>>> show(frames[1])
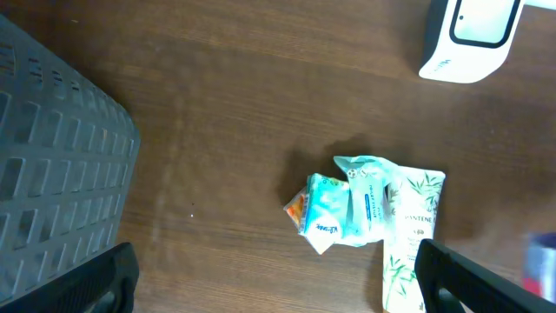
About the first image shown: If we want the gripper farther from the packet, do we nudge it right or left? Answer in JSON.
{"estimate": "left"}
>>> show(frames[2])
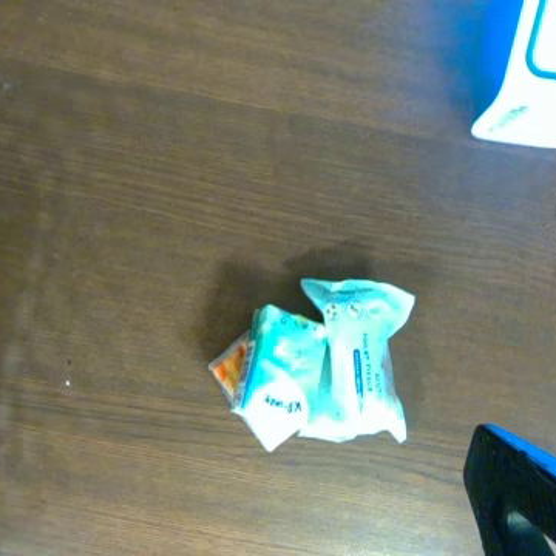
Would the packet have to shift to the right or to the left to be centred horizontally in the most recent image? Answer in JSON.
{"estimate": "left"}
